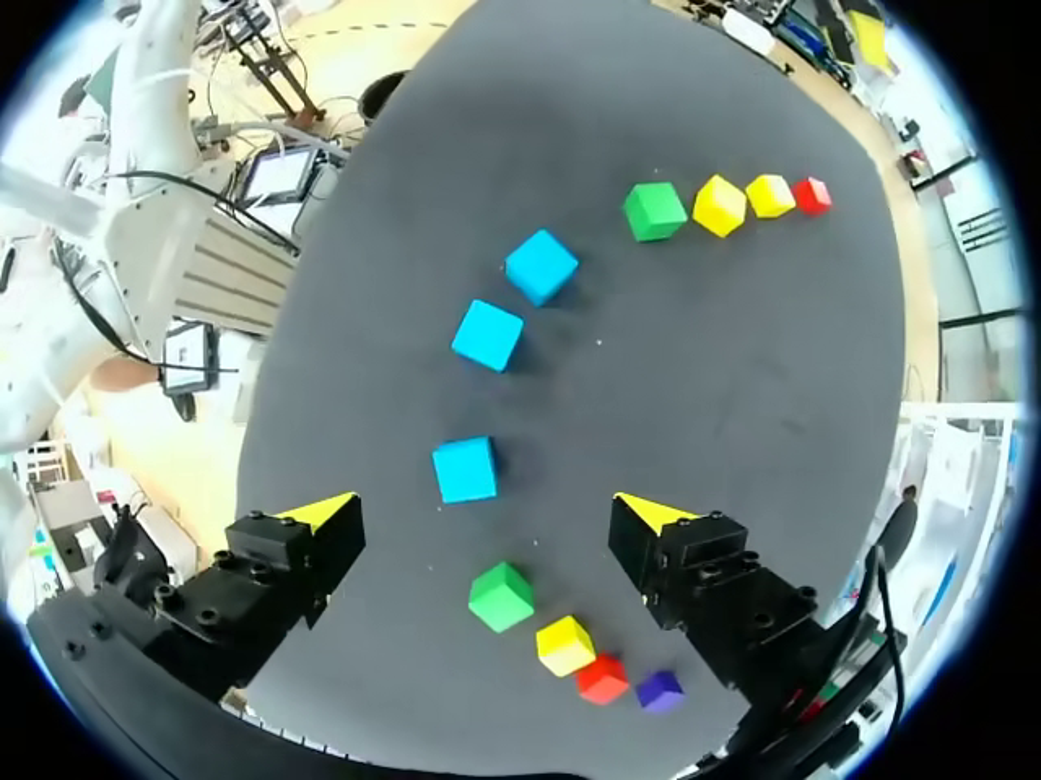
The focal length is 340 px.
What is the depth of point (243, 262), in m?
0.420
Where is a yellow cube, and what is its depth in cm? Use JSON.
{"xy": [721, 203], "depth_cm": 17.9}
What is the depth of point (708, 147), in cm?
21.1
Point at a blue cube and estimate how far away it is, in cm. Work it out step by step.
Position in the image: (540, 267)
Opposite edges: (520, 247), (561, 287)
Apparent span = sqrt((561 - 520)^2 + (287 - 247)^2) = 57 px
True span ≈ 3.2 cm
Depth = focal length * true span / apparent span = 340 * 3.2 / 57 = 19.1 cm
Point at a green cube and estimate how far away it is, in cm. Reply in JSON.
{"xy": [500, 593], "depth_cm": 17.6}
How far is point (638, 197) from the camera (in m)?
0.184
